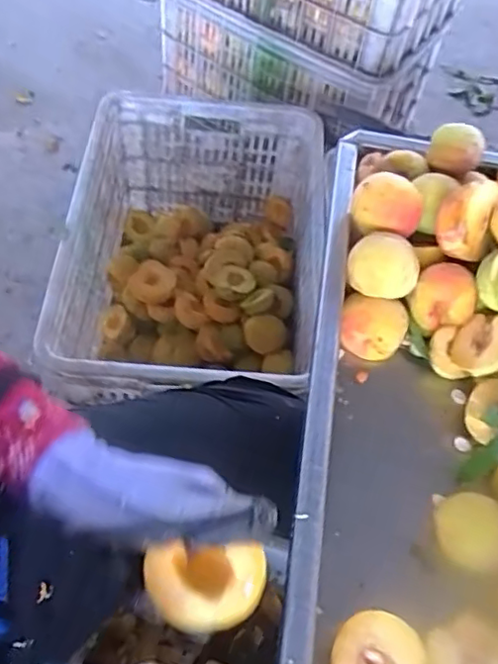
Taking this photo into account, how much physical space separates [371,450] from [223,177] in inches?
27.42

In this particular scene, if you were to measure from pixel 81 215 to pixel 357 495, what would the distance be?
21.68 inches

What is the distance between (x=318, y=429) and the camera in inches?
19.22

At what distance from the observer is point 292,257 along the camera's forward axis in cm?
99.4

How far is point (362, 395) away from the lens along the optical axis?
58.9 centimetres

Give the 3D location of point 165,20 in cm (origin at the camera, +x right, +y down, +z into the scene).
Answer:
(-16.7, -62.2, 123.0)

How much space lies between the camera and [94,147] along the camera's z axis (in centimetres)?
90.6

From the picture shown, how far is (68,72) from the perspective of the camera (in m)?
1.414

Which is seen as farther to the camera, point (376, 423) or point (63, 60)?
point (63, 60)

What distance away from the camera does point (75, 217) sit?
32.28 inches

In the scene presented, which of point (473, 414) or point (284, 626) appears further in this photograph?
point (473, 414)

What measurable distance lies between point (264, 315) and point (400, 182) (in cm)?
36.8

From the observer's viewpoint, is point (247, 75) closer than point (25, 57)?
Yes

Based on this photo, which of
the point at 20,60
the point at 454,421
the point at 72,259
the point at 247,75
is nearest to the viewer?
the point at 454,421

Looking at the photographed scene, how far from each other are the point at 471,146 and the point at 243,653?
59.2cm

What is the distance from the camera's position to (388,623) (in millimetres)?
424

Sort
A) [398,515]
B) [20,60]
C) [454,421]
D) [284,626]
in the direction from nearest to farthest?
[284,626], [398,515], [454,421], [20,60]

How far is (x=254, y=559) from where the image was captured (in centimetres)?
35.4

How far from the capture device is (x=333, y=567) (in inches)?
18.90

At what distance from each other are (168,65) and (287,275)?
62.9 cm

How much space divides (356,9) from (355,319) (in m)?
0.669

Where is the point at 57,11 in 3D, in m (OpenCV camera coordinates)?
(-0.481, -0.805, 1.544)

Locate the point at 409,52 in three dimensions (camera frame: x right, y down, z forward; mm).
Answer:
(282, -491, 1090)
